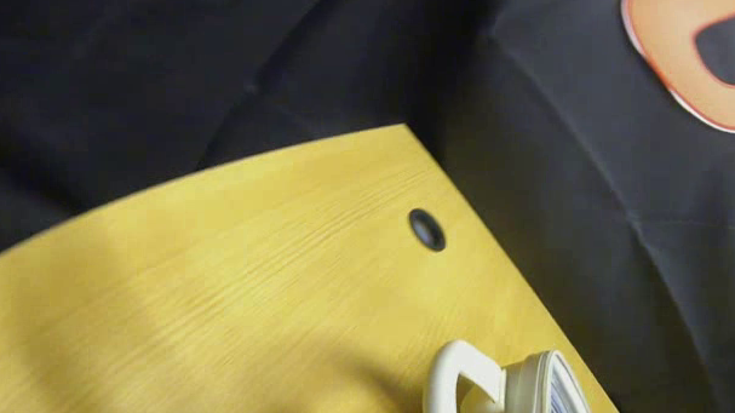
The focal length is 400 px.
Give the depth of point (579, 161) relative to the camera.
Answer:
41.4 centimeters.
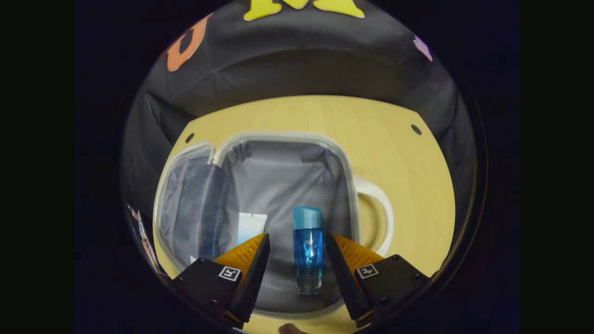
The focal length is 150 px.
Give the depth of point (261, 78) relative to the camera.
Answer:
39.5 centimeters.
